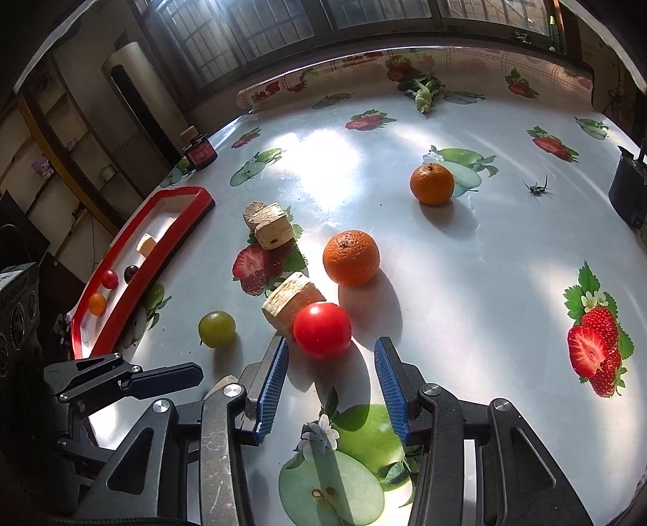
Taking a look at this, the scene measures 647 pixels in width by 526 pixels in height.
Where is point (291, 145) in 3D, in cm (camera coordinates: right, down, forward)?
(-5.7, -20.0, 33.2)

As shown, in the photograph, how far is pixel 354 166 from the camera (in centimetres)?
24.7

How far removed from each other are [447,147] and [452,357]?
22.2 cm

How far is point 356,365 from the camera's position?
0.136 metres

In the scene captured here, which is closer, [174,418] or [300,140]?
[174,418]

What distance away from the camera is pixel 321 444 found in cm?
11.5

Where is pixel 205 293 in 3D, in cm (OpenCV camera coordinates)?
(-11.5, 1.3, 21.0)

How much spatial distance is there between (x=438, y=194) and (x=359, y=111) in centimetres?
28.5

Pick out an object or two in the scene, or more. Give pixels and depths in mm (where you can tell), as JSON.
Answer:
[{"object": "red tray", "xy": [146, 259]}, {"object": "dark plum", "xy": [130, 273]}, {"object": "cork block", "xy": [292, 302], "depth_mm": 144}, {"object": "red tomato", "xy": [322, 329], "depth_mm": 126}, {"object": "dark red jar", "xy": [200, 153], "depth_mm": 403}]

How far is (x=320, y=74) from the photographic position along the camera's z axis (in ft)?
1.323

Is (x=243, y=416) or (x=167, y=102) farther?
(x=167, y=102)

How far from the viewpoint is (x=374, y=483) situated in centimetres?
9.5

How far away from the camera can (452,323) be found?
0.131 meters

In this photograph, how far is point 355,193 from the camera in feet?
0.720

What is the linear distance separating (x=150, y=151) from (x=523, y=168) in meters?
2.351

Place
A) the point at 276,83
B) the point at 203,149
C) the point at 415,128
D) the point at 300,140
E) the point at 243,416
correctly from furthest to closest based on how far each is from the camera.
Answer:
the point at 276,83 → the point at 203,149 → the point at 300,140 → the point at 415,128 → the point at 243,416

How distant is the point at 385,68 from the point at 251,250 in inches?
20.09

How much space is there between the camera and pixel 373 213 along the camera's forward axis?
19.9 cm
